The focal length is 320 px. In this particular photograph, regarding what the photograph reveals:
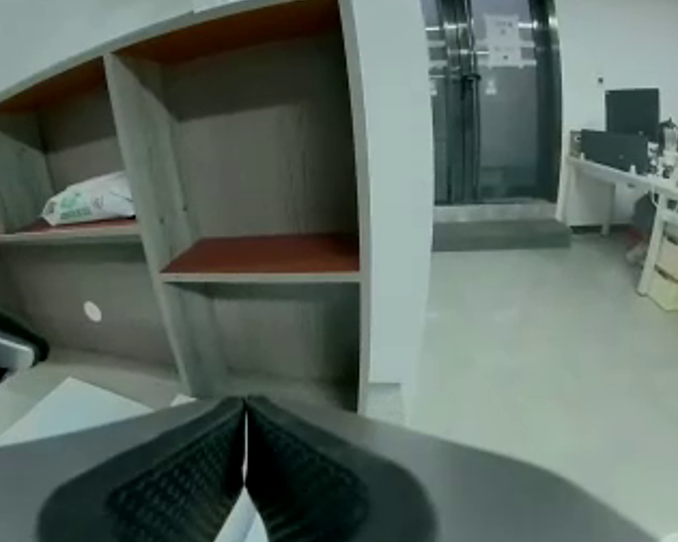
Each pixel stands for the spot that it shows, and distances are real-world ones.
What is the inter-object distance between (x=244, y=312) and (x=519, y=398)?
1.487 metres

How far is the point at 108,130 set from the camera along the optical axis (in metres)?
0.394

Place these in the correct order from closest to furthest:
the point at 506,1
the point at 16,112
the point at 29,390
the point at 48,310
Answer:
the point at 16,112 → the point at 29,390 → the point at 48,310 → the point at 506,1

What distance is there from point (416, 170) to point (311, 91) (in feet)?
0.559

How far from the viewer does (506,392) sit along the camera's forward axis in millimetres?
1523

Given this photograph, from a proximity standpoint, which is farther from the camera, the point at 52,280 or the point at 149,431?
the point at 52,280

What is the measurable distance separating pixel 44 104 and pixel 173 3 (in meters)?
0.291

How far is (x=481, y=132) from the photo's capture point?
112.13 inches

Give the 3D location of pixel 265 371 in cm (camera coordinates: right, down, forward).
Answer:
(-12.7, 18.6, 58.0)

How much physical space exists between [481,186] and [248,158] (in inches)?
122.30

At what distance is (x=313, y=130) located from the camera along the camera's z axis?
39.7cm

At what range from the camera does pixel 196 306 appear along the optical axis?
46.5 centimetres

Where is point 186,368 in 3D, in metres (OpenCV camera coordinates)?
(-0.220, 0.152, 0.442)

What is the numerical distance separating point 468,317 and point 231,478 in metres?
2.170

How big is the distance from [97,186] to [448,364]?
5.735 ft

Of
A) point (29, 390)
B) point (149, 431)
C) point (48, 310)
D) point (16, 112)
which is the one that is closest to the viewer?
point (149, 431)

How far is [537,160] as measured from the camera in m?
2.933

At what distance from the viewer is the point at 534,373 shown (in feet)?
5.300

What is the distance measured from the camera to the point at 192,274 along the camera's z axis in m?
0.354

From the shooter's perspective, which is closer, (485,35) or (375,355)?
(375,355)

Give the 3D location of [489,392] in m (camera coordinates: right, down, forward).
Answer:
(0.725, 0.571, 1.533)

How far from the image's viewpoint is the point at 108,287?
1.751 feet

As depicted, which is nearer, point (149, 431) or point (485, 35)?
point (149, 431)
